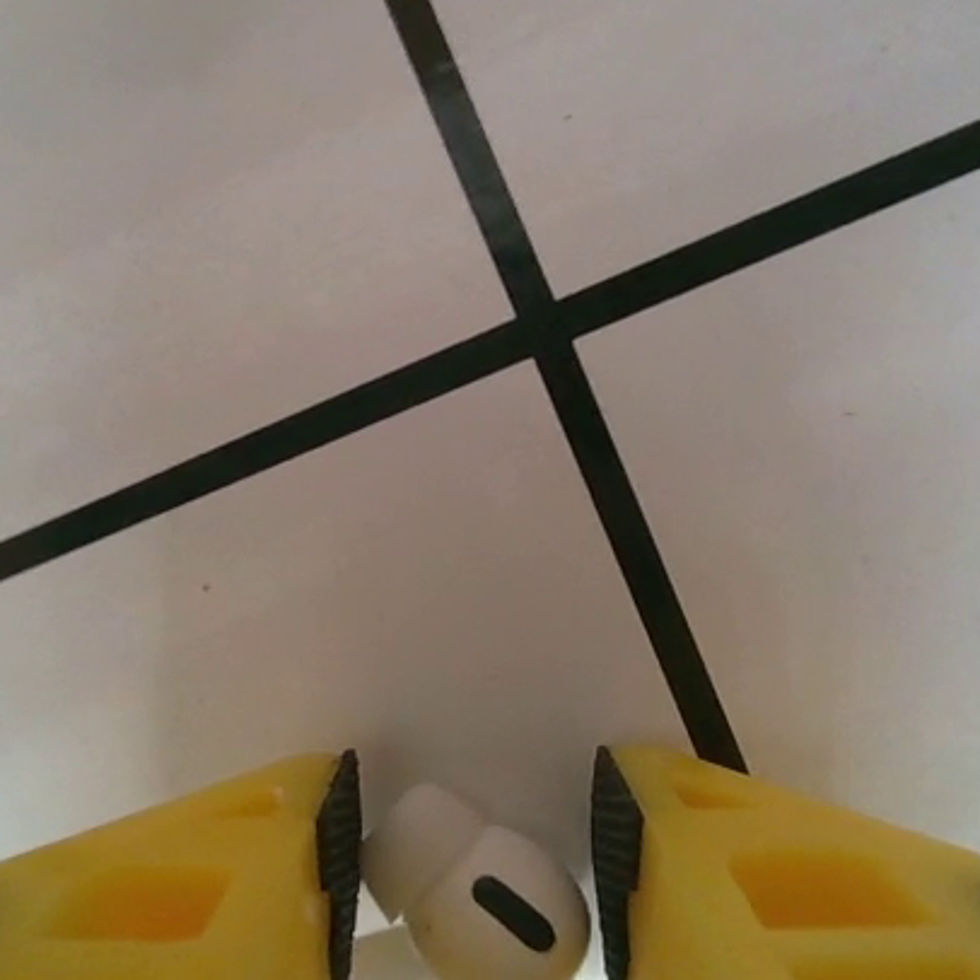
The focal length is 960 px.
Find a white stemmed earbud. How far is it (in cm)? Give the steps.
Pixel: (496, 911)
Edges: (422, 953), (531, 843)
Apparent size = √((531 - 422)² + (953 - 843)²) = 155 px
Actual size ≈ 1.4 cm
Distance from the camera = focal length × actual size / apparent size = 960 × 1.4 / 155 = 8.7 cm
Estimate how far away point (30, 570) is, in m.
0.101
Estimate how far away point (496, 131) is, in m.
0.089
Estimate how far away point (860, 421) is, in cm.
8.7
